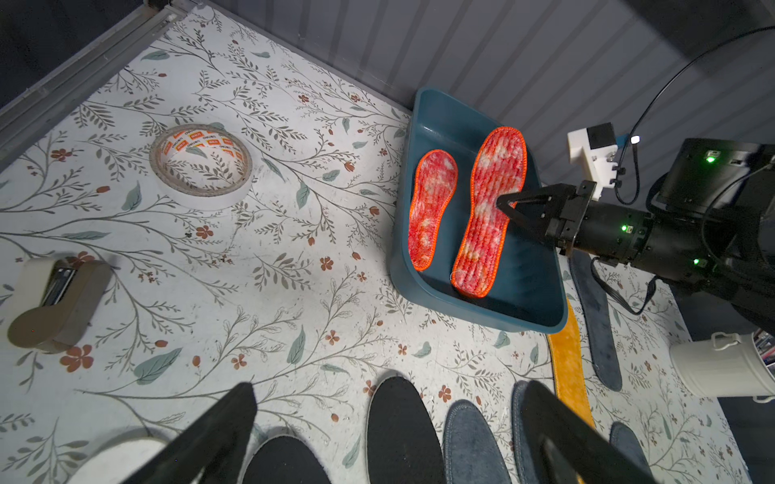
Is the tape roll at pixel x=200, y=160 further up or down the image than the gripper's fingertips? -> Up
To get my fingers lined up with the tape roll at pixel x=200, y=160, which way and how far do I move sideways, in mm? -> 211 millimetres to the left
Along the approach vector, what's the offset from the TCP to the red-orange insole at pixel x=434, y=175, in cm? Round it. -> 38 centimetres
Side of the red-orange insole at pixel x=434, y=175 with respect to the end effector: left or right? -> Right
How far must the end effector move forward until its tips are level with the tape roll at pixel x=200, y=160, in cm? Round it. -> 25 centimetres
